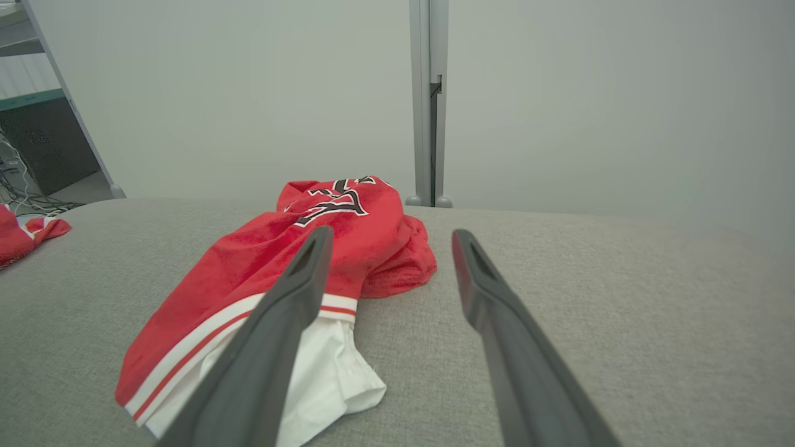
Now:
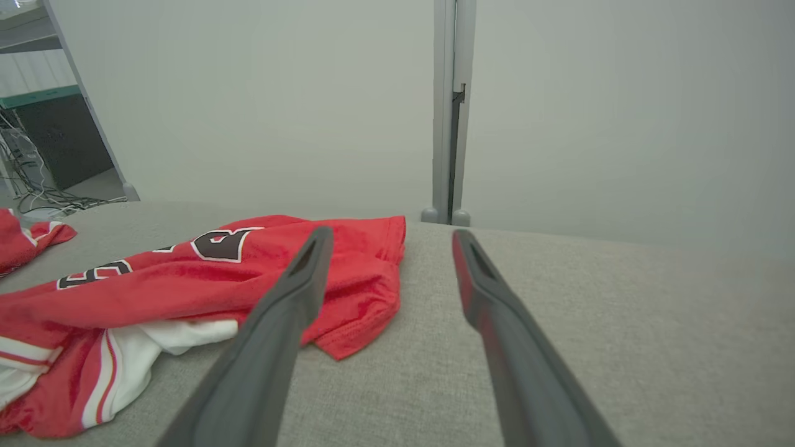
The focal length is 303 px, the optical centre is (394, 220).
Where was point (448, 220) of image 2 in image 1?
[432, 205]
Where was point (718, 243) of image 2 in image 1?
[683, 219]
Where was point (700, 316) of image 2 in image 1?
[646, 273]
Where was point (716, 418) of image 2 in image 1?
[652, 352]
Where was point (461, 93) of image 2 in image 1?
[438, 85]
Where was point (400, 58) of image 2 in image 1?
[378, 53]
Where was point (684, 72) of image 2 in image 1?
[643, 59]
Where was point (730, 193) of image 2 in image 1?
[691, 172]
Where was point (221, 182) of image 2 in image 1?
[209, 179]
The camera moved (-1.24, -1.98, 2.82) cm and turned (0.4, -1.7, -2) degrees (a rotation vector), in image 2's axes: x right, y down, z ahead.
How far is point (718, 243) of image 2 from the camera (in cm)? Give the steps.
Match in image 1: (683, 219)
Lens distortion: too large to triangulate
Depth by eye ~ 54.1 cm
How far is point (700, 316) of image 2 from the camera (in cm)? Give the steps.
Match in image 1: (646, 273)
Lens distortion: too large to triangulate
Depth by eye ~ 23.3 cm
